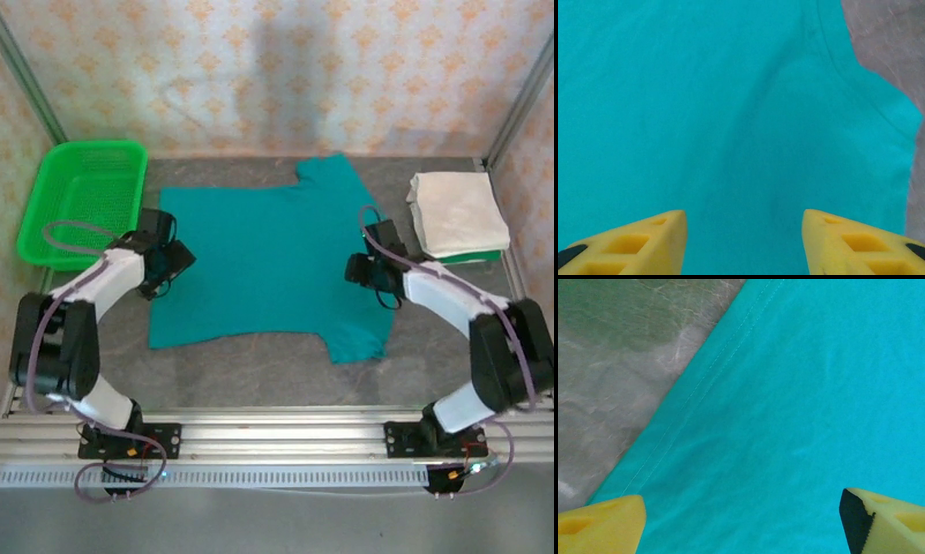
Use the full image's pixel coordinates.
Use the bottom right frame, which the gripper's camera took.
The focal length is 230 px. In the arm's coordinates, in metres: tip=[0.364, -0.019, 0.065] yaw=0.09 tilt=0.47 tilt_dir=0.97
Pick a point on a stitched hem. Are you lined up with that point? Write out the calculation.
Stitched hem: pixel (702, 385)
Spot straight below the gripper: (717, 465)
Offset right in the image ≈ -0.009 m
Offset up in the image ≈ 0.050 m
Image right, in the arm's axes = (cos(yaw), sin(yaw)) = (cos(0.09), sin(0.09)) = (0.996, 0.090)
Image up, in the arm's axes = (-sin(yaw), cos(yaw)) = (-0.090, 0.996)
Move = offset right × image right + offset up × image up = -0.009 × (0.996, 0.090) + 0.050 × (-0.090, 0.996) = (-0.013, 0.049) m
Goal = tip + move = (0.364, -0.019) + (-0.013, 0.049) = (0.351, 0.030) m
Distance to move = √((-0.013)² + 0.049²) = 0.051 m
Lined up (within 0.02 m)? 0.051 ≥ 0.02, so no
